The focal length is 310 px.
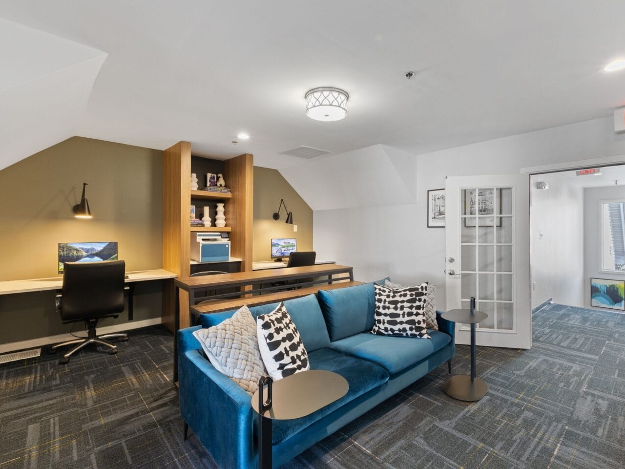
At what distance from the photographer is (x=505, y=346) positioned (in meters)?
3.45

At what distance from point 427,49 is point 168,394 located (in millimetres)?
3108

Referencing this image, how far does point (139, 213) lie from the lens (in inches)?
167

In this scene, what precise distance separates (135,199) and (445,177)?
414 cm

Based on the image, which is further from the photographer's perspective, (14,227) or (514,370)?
(14,227)

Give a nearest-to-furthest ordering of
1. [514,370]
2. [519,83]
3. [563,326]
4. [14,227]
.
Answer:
1. [519,83]
2. [514,370]
3. [14,227]
4. [563,326]

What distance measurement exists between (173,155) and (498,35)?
12.3ft

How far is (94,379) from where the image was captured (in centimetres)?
279

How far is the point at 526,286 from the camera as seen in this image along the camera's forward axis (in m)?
3.37

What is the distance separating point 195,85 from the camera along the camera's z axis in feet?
7.81

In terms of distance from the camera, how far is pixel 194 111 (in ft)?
9.55

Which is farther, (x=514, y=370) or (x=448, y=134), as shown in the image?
(x=448, y=134)

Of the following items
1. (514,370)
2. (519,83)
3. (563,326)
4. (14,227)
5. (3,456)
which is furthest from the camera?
(563,326)

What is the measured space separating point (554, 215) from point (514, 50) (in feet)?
14.6

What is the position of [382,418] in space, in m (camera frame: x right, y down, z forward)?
(0.50, 1.31, 2.19)

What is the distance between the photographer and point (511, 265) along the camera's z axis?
346 centimetres

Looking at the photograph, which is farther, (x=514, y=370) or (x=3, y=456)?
(x=514, y=370)

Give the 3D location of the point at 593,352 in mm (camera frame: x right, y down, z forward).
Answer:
(3107, 1306, 3340)

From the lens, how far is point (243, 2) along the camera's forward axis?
4.89 ft

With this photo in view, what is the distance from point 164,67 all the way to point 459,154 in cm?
343

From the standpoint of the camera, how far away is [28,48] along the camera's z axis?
1765 millimetres

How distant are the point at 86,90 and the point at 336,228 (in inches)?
160

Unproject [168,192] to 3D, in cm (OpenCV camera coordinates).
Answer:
(-193, -57, 422)
